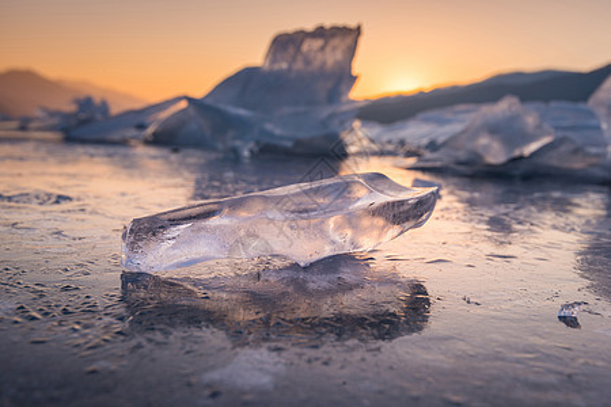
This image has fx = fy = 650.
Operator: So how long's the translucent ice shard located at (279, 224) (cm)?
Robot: approx. 28.0cm
